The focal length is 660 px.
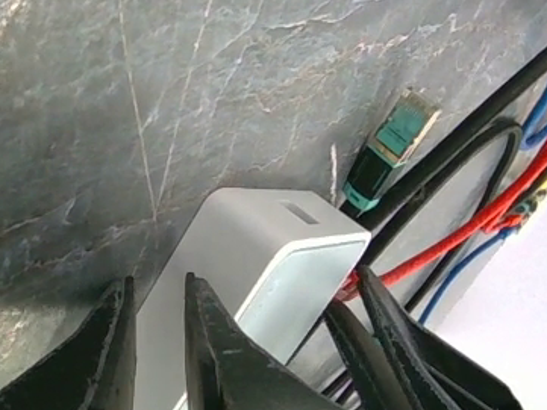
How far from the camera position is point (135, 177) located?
12.4 cm

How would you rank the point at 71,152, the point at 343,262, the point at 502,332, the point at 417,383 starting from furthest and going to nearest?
the point at 502,332, the point at 417,383, the point at 343,262, the point at 71,152

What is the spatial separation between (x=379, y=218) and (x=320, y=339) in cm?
14.7

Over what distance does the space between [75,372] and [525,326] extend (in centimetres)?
95.2

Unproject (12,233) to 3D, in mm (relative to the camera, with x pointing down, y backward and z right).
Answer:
(5, -104, -43)

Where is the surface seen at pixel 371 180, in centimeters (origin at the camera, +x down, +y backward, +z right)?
(-0.8, -22.6, 3.1)

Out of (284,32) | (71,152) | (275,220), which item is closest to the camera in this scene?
(71,152)

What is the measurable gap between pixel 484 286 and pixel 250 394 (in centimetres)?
94.2

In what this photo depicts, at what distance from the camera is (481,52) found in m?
0.262

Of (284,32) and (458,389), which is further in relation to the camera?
(458,389)

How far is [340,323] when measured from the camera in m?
0.237

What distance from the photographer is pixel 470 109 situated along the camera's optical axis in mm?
302

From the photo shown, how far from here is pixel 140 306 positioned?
0.160m

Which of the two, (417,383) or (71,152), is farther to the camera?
(417,383)

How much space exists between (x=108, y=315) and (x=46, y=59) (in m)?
0.045

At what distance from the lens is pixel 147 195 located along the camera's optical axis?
0.132 metres

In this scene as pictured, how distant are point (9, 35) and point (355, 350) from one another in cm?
17.9

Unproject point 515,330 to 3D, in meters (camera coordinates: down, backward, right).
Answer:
(0.173, -0.961, 0.324)

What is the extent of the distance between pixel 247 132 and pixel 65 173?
0.053 metres

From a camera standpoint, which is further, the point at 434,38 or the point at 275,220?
the point at 434,38

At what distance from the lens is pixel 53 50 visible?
0.289 ft

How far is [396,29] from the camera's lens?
0.182m

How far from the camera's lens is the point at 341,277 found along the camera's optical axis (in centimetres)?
20.6
